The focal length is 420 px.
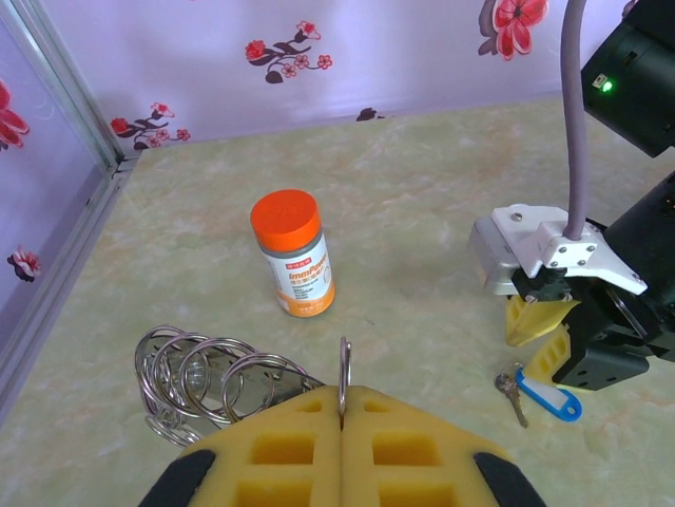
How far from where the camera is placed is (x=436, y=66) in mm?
577

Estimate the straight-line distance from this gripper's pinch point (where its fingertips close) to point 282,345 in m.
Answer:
0.27

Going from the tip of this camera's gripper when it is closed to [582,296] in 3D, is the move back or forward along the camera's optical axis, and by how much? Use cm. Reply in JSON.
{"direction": "forward", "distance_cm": 13.1}

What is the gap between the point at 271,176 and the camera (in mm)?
531

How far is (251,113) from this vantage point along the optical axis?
0.62 meters

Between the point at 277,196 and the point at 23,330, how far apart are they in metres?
0.32

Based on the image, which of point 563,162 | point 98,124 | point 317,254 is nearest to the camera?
point 317,254

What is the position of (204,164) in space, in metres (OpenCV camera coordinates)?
(-0.185, -0.123, 0.572)

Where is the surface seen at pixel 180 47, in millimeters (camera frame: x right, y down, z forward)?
(-210, -276, 551)

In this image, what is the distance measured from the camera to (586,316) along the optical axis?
0.738ft

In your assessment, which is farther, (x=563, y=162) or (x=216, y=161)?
(x=216, y=161)

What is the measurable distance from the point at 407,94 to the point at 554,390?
1.492 feet

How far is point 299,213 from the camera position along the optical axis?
1.010 feet

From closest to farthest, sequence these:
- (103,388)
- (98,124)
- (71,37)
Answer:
(103,388), (71,37), (98,124)

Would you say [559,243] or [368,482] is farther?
[559,243]

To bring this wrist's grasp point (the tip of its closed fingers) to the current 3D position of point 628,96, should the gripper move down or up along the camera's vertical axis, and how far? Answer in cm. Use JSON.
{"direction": "up", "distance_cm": 10.7}

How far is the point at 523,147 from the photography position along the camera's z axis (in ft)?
1.68

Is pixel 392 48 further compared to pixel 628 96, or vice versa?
pixel 392 48

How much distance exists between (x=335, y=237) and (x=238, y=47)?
0.31 metres

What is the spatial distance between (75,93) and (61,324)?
0.35 m

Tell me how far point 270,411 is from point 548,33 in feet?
2.11

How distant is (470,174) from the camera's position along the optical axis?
488mm

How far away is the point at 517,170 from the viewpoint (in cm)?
48.4

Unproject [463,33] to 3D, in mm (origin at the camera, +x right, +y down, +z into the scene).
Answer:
(168, -292, 548)

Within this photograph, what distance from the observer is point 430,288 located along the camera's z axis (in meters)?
0.38

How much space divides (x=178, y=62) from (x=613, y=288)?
0.58 meters

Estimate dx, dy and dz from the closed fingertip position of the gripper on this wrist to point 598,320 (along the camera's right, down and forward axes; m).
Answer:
(0.137, 0.006, 0.122)
